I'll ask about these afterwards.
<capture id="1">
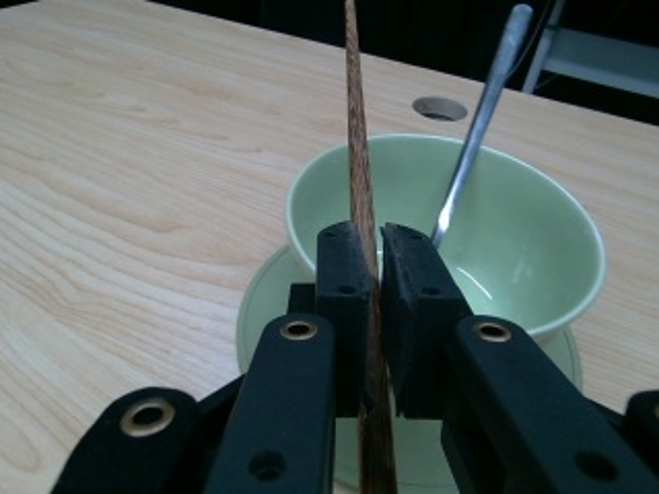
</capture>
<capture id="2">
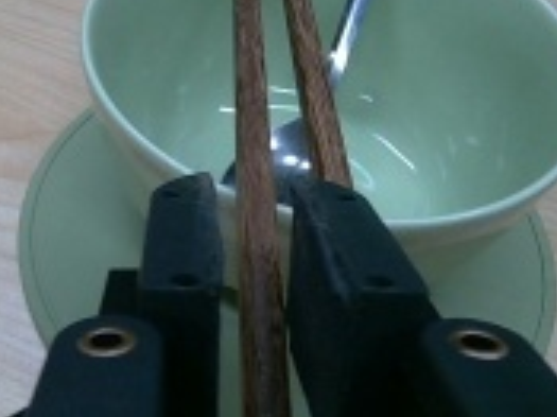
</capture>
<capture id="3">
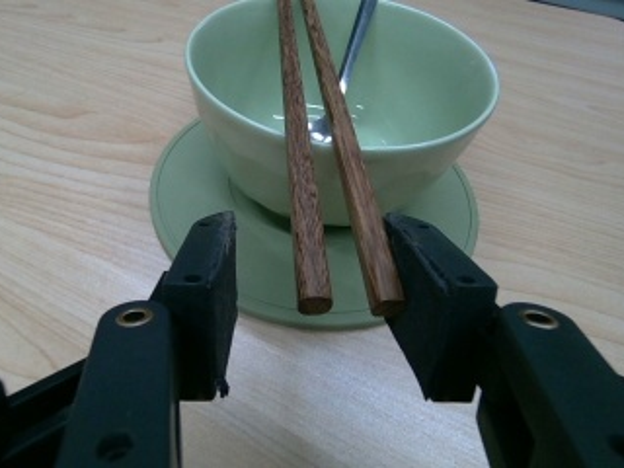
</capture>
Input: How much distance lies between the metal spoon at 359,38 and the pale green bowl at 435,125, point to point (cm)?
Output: 5.5
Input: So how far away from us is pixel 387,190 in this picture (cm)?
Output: 14.8
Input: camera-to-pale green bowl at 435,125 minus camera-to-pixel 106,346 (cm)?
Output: 13.9
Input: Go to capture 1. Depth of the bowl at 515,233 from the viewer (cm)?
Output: 20.9
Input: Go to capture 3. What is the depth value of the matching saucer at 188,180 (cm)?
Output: 20.4
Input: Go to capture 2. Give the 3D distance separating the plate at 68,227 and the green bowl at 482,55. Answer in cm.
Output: 12.9
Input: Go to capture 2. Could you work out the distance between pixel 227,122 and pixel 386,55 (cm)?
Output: 5.4
